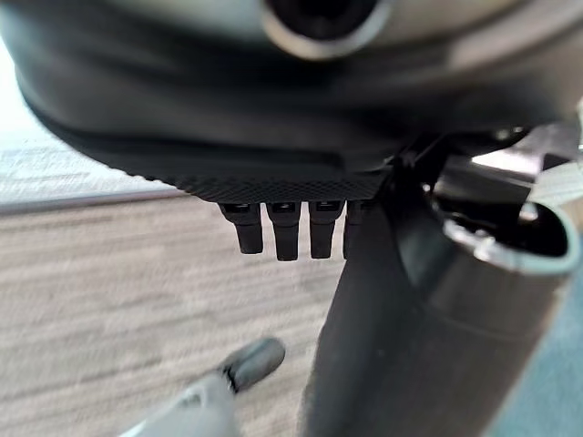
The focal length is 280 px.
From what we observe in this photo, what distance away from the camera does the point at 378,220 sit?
0.074m

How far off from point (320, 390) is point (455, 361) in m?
0.059

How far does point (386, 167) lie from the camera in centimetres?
6.8

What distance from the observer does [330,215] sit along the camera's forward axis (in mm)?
132

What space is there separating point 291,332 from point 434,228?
20.82 inches

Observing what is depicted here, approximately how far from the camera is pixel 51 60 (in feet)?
0.146

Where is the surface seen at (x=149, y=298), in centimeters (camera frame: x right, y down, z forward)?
(-28.4, 12.6, 50.9)

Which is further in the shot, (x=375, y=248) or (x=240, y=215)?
(x=240, y=215)

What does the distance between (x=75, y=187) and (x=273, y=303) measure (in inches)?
17.09

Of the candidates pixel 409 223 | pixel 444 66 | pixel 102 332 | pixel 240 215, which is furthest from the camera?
pixel 102 332

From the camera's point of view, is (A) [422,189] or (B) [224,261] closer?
(A) [422,189]

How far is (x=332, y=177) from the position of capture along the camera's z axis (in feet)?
0.232

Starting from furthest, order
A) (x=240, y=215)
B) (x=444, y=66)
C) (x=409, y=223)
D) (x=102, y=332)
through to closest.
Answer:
(x=102, y=332) > (x=240, y=215) > (x=409, y=223) > (x=444, y=66)

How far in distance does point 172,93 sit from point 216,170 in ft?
0.063

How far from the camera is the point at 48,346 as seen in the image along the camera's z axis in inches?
17.84

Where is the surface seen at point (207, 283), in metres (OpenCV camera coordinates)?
(-0.188, 0.105, 0.534)

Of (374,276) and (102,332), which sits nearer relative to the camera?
(374,276)

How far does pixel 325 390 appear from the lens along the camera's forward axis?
10.1cm

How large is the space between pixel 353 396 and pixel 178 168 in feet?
0.268

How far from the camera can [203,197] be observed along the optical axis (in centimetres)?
8.5

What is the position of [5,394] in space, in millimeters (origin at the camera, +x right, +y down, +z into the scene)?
(-470, 260, 420)

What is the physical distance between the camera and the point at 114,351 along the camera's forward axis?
477 mm
